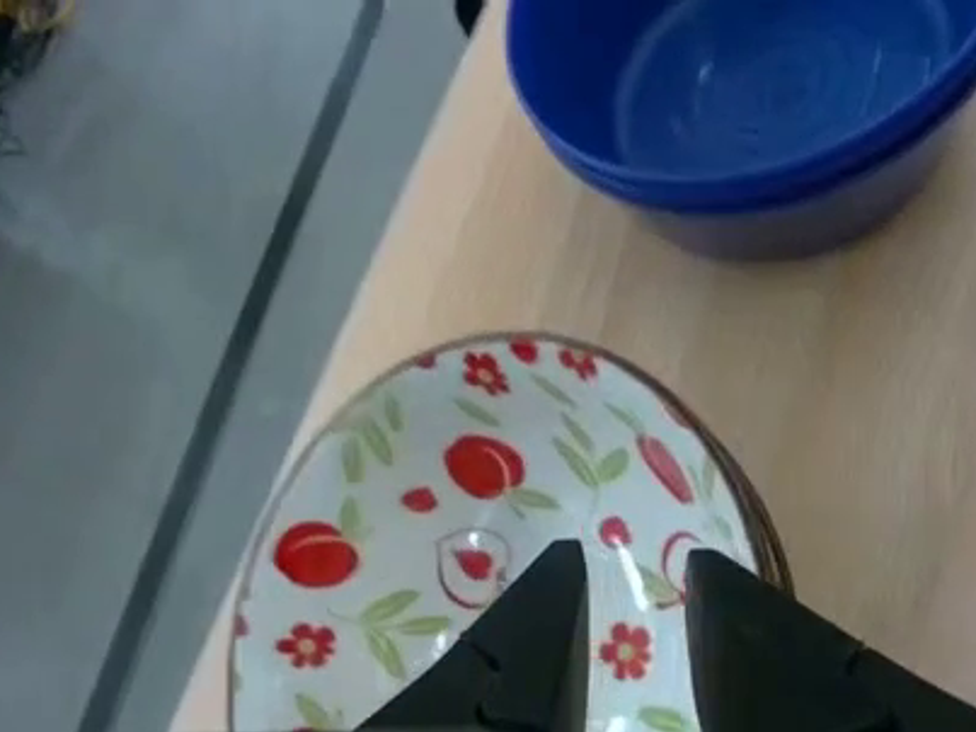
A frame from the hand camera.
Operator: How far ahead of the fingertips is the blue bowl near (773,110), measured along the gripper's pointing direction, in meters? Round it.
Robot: 0.14 m.
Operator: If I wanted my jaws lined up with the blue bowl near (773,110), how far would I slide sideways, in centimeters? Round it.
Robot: Right: 5 cm.
